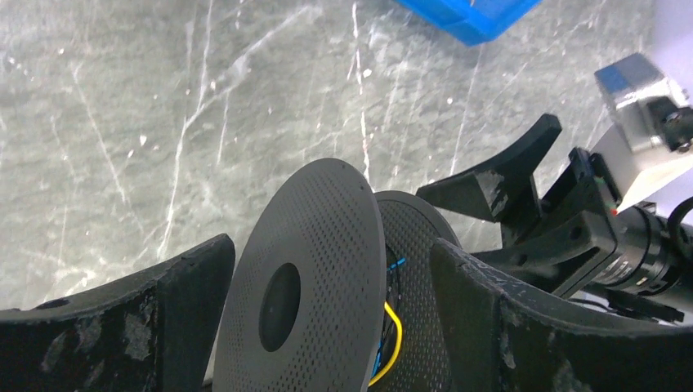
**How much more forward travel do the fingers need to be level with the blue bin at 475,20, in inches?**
10.0 inches

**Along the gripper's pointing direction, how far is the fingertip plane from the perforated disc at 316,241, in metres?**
0.018 metres

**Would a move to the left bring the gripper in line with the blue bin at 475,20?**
No

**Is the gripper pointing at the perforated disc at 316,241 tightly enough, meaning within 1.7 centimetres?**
No

